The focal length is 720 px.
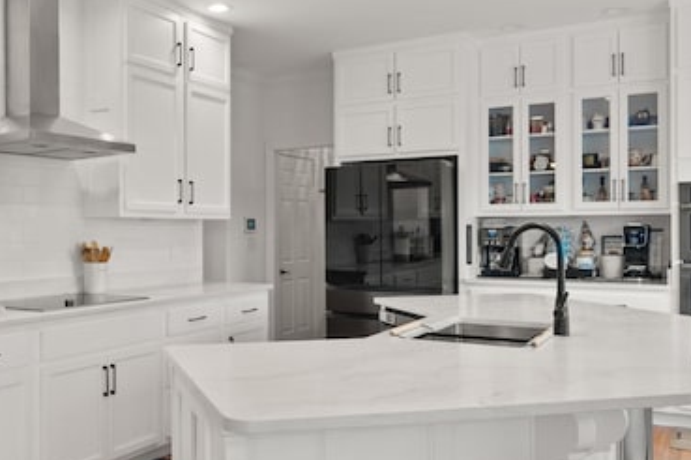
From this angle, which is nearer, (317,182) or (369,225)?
(369,225)

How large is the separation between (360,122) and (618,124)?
170 centimetres

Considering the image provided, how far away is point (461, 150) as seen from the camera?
511cm

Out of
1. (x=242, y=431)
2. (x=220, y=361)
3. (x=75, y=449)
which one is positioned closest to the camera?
(x=242, y=431)

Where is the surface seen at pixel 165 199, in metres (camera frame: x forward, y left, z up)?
(4.12, 1.05, 0.18)

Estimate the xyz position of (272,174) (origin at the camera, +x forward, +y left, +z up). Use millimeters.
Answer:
(6313, 648, 481)

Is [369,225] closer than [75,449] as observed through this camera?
No

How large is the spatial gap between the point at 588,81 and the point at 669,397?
3.84 meters

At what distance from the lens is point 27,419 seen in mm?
2781

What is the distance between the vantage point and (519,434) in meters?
1.71

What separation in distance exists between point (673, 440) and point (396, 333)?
2.75 meters

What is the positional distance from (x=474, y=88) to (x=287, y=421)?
4.33 meters

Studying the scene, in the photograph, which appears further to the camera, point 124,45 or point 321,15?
point 321,15

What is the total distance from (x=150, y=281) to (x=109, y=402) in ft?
4.05

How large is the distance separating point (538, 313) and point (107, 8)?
2688mm

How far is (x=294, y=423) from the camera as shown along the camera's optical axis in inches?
51.0

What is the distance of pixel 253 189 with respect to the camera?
6.20 m

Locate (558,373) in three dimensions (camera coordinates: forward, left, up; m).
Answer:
(1.76, -0.49, -0.34)

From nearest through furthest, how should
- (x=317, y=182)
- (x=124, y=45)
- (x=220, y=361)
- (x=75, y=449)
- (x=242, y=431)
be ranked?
(x=242, y=431) < (x=220, y=361) < (x=75, y=449) < (x=124, y=45) < (x=317, y=182)

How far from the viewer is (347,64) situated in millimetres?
5463

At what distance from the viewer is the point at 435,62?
5215 millimetres

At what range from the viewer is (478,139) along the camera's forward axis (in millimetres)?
5272

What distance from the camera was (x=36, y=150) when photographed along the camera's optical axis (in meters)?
3.40
